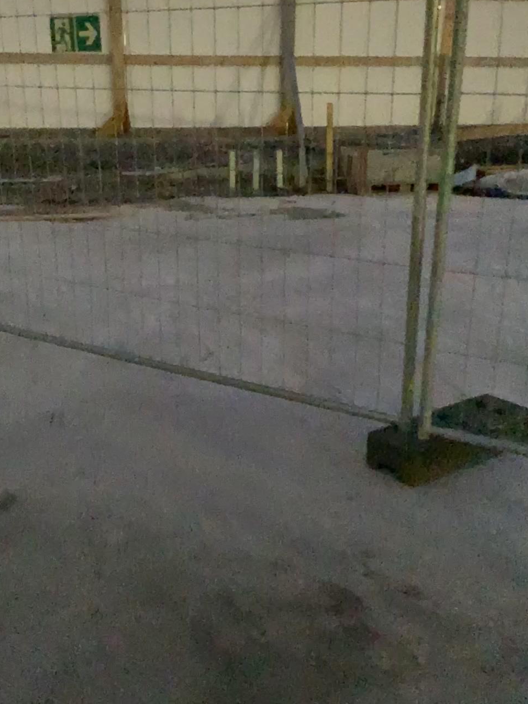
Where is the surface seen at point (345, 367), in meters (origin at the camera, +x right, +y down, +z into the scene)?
(0.32, 0.06, 3.40)

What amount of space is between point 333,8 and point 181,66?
692mm

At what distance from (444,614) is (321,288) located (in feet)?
4.47

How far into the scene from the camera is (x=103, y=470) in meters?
3.21

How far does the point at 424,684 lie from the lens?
215 centimetres

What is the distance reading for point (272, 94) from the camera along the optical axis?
3.22 metres

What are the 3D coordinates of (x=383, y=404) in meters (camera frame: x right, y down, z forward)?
(0.47, 0.21, 3.45)

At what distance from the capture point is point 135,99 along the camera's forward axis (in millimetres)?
3553

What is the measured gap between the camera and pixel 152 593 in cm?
247

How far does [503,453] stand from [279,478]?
89 cm

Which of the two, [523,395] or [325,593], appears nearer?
[325,593]

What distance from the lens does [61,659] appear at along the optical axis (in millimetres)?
2187

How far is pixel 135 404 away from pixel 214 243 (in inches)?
31.7

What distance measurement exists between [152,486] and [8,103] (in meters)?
2.01

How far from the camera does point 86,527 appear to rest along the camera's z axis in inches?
111

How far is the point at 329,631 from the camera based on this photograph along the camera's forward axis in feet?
7.66

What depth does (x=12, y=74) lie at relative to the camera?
12.9ft

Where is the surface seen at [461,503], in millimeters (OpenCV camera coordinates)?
(678, 520, 3022)

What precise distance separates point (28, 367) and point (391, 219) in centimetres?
203
